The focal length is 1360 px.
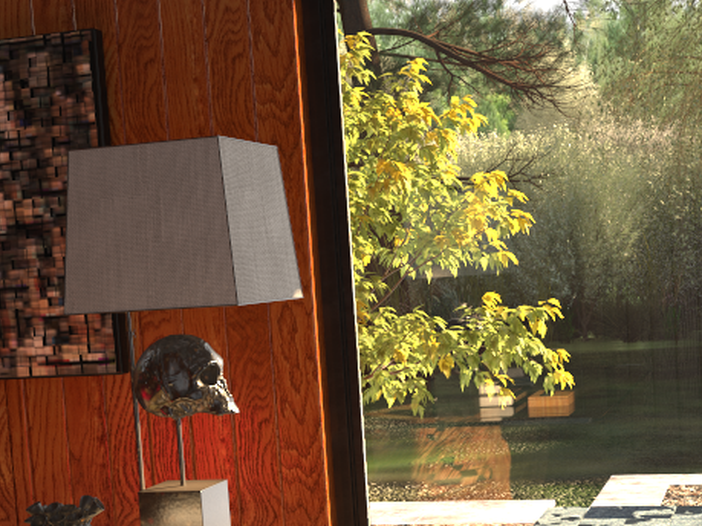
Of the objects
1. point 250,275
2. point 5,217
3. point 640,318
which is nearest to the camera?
point 250,275

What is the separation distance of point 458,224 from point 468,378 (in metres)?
0.38

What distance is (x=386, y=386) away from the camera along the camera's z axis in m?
3.40

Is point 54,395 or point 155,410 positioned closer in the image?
point 155,410

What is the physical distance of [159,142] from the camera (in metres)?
2.26

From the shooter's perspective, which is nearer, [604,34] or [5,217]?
[604,34]

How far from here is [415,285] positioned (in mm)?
3375

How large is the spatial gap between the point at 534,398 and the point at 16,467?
4.62ft

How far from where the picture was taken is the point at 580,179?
3.25m

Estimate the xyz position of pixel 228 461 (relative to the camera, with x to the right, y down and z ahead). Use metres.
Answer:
(-0.31, 0.51, 3.45)

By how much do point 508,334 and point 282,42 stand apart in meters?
0.90

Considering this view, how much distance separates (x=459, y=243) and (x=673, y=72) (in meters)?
0.64

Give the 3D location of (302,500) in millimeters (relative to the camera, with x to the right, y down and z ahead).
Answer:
(-123, 599, 3386)

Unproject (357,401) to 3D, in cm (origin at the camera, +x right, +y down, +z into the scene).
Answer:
(2, 35, 342)

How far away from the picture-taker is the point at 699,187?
10.4ft

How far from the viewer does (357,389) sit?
3419 millimetres

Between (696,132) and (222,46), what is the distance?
1.17 m

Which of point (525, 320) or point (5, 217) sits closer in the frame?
point (525, 320)

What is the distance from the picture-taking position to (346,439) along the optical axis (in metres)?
3.41

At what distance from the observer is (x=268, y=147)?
2440 millimetres

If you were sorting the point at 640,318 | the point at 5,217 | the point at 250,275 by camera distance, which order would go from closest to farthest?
the point at 250,275 → the point at 640,318 → the point at 5,217

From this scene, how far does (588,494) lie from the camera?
3252mm

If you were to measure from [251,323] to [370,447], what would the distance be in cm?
43
